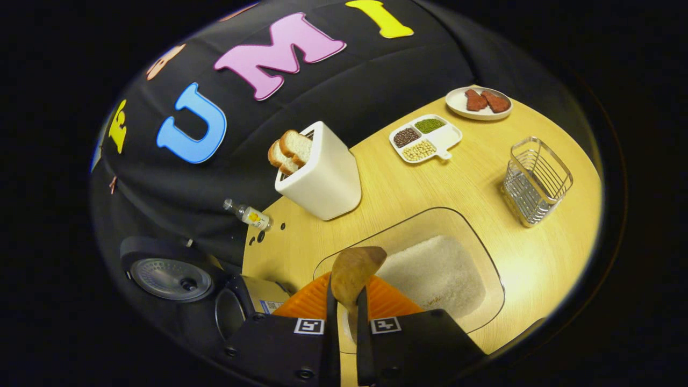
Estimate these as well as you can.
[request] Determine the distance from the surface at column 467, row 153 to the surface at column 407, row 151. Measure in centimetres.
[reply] roughly 14.3 centimetres
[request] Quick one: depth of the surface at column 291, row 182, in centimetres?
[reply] roughly 30.5 centimetres
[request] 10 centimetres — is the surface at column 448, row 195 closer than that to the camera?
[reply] no
